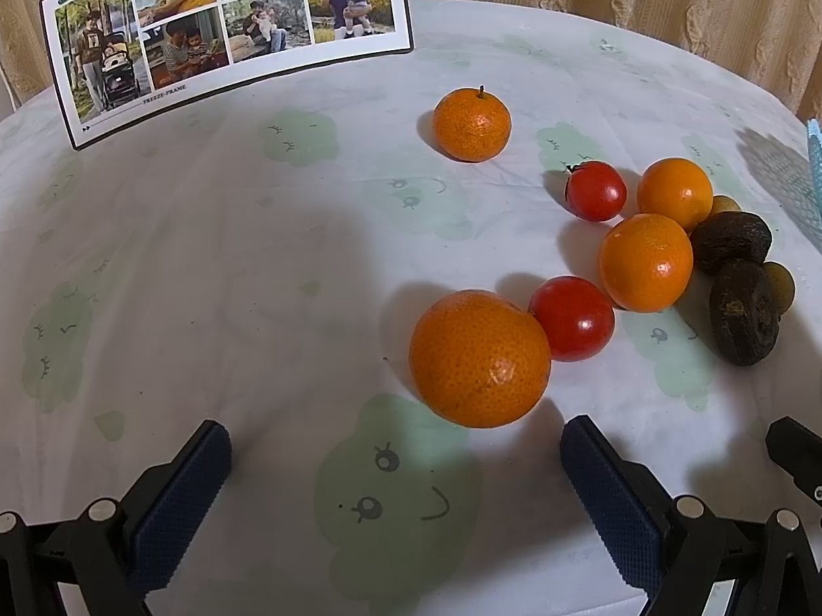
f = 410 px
**Question:** If I put my fingers on the left side of the dark brown fruit at [742, 304], from the camera's view, are they between the dark brown fruit at [742, 304] and the orange at [478, 352]?
Options: yes | no
**Answer:** yes

**Question:** Claim one: the orange at [478, 352] sits left of the dark brown fruit at [742, 304]. Claim two: the orange at [478, 352] sits right of the dark brown fruit at [742, 304]. Which claim is true, the first claim or the second claim?
Options: the second claim | the first claim
**Answer:** the first claim

**Question:** Suppose the image were accidentally flipped left-to-right. On which side of centre would the red tomato at [573, 310] then be, right or left?
Options: left | right
**Answer:** left

